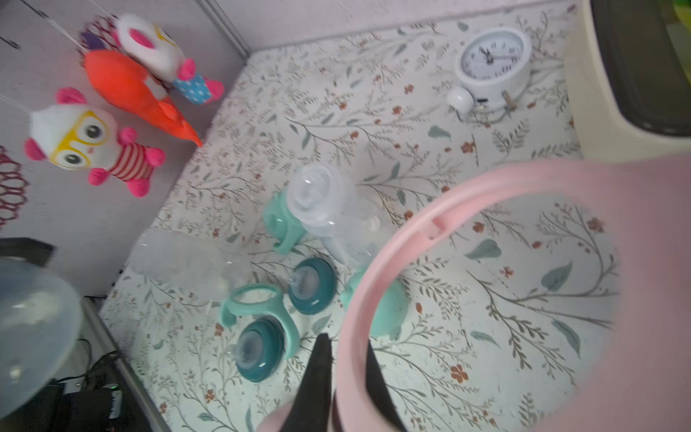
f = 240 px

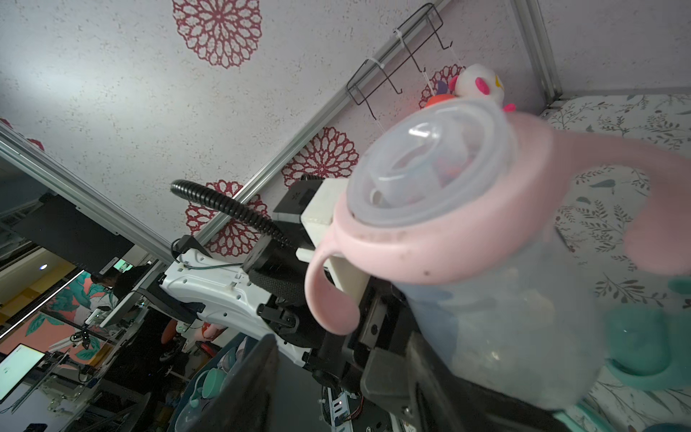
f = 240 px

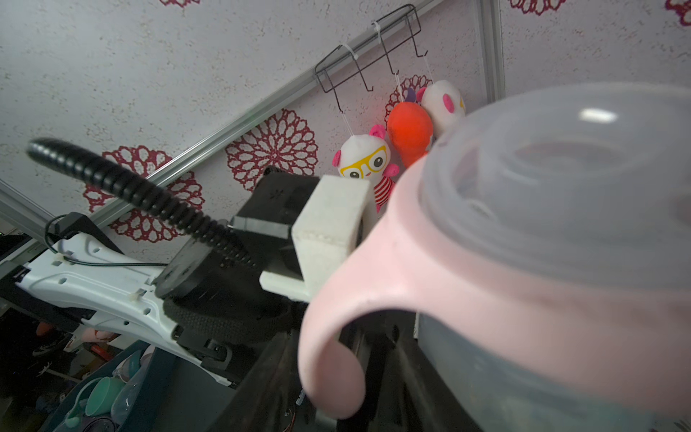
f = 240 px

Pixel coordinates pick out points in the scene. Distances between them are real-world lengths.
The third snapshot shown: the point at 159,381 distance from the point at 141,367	60 millimetres
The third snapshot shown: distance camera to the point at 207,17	422 millimetres
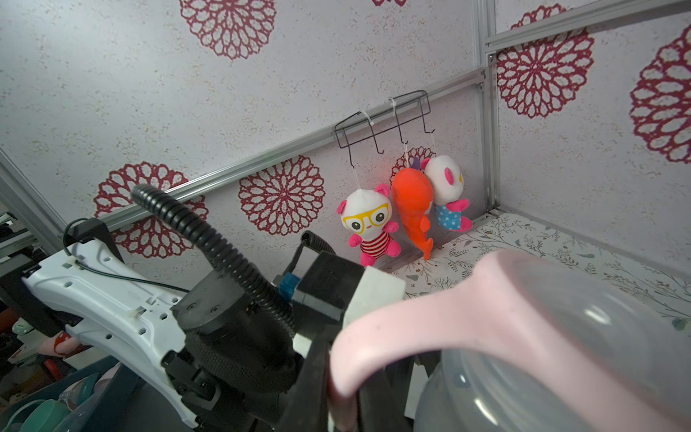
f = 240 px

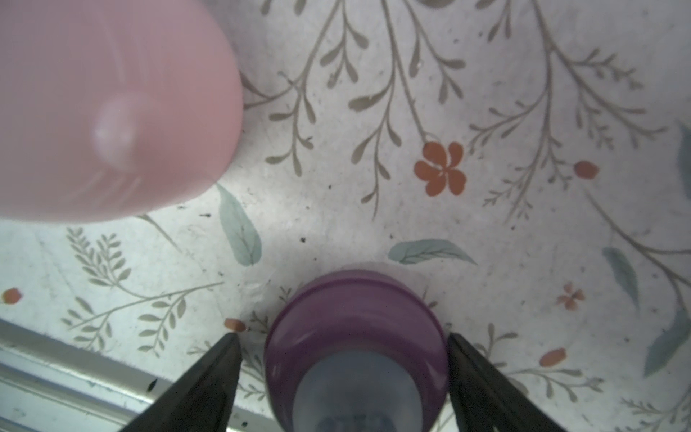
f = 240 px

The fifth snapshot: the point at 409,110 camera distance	78 millimetres
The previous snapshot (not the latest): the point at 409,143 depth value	641 millimetres
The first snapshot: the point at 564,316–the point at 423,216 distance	219 millimetres
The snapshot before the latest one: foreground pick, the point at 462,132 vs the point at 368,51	The point at 368,51
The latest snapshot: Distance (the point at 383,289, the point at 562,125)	77 millimetres
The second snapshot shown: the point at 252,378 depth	69 millimetres
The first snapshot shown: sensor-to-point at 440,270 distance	269 millimetres
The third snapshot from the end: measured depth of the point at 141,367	576 millimetres
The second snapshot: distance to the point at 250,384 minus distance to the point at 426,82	-532 millimetres
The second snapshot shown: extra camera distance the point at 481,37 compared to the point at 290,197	442 millimetres
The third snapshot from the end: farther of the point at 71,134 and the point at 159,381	The point at 159,381
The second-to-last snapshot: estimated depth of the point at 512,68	573 millimetres
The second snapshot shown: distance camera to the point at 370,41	546 millimetres
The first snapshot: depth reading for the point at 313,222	201 millimetres
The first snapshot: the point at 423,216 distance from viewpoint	94 millimetres
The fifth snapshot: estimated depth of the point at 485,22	72 millimetres
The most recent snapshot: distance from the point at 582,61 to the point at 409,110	54 millimetres
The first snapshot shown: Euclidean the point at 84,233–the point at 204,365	464 millimetres
